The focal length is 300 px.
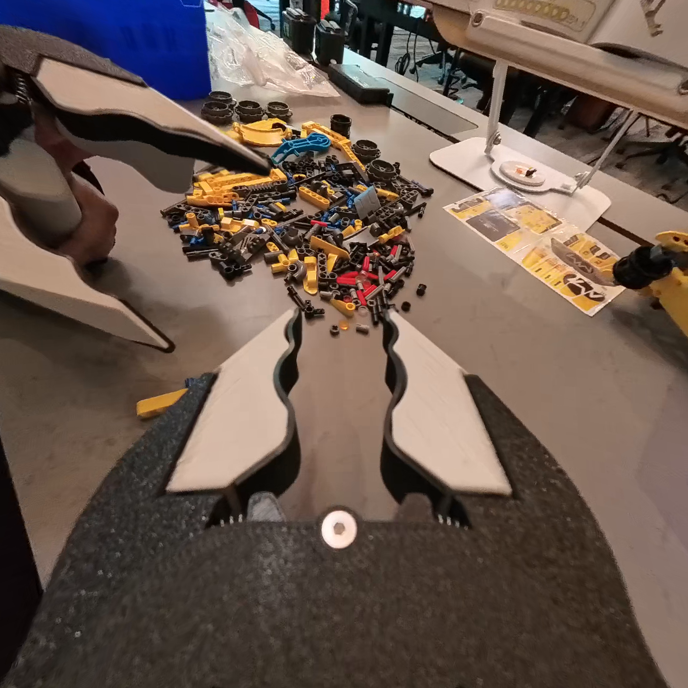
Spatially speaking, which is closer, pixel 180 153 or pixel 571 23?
pixel 180 153

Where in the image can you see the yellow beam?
[157,406]

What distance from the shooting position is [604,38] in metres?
0.243

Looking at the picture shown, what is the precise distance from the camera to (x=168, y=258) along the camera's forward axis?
244 mm

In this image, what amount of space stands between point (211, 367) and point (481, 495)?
0.578 feet

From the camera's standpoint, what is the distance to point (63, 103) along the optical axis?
0.132 metres

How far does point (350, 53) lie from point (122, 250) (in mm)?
784

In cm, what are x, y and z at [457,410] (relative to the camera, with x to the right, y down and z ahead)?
(3.1, 1.8, 8.1)

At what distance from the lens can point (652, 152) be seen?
2.532 metres

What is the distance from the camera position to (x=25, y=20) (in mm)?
298

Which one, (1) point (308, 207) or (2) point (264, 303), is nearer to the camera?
(2) point (264, 303)

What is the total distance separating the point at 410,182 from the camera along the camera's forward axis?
364 mm

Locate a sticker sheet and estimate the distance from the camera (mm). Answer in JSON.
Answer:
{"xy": [529, 246], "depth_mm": 322}

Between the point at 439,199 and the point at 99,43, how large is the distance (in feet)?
1.411

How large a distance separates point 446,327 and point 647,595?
0.183 metres

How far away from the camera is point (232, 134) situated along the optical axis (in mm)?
365

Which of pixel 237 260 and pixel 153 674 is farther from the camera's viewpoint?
pixel 237 260

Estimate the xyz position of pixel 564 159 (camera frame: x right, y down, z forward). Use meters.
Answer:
(0.365, -0.305, 0.486)

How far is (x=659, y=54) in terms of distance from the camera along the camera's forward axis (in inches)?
8.81
